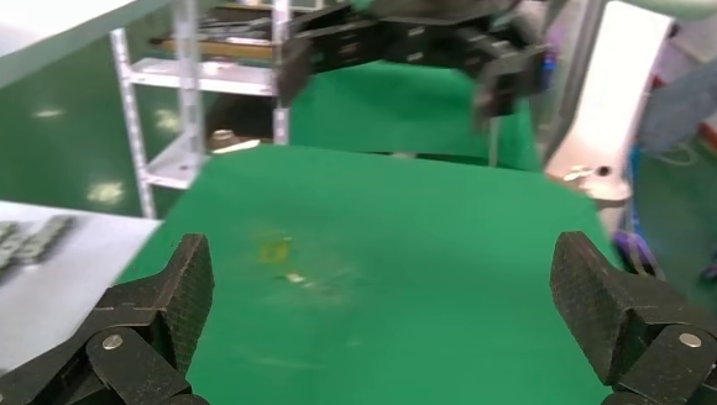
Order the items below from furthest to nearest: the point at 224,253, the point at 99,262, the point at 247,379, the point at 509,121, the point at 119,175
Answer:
1. the point at 119,175
2. the point at 509,121
3. the point at 99,262
4. the point at 224,253
5. the point at 247,379

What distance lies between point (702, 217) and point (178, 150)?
2.288 m

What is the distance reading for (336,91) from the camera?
1.391 m

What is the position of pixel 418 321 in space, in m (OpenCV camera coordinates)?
(0.064, 0.129, 0.578)

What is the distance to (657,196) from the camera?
260.8 centimetres

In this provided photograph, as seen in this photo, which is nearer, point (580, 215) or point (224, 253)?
point (224, 253)

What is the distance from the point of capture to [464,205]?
2.582ft

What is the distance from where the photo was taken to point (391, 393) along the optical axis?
49.3cm

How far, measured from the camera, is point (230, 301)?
1.878 ft

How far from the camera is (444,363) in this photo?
1.741ft

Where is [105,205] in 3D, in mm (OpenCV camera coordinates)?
(-954, 12, 1996)

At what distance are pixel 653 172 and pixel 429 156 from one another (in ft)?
6.203

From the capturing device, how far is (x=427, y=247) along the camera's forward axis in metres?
0.692

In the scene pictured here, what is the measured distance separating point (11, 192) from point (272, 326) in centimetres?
193.8

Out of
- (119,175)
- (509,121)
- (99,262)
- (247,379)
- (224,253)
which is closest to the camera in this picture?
(247,379)

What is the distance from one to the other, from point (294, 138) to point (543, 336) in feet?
3.273

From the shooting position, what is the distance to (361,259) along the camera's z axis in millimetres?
655

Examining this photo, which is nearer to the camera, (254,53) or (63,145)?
(254,53)

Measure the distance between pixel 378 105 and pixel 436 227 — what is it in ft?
2.437

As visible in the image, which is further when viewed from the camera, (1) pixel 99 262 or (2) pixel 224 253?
(1) pixel 99 262

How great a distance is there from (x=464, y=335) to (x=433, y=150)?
37.67 inches

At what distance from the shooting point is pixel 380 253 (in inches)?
26.45

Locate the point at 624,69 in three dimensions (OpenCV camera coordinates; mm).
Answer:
(840, -419, 1725)
